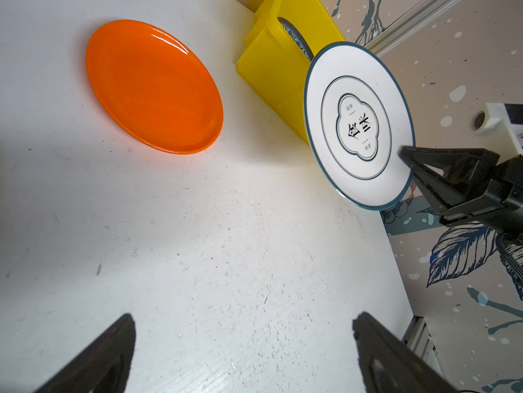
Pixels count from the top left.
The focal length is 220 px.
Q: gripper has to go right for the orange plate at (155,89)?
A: No.
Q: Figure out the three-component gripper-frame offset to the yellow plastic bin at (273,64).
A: Move 4.5 cm to the right, 10.0 cm up and 32.8 cm forward.
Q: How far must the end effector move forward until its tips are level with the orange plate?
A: Something like 21.9 cm.
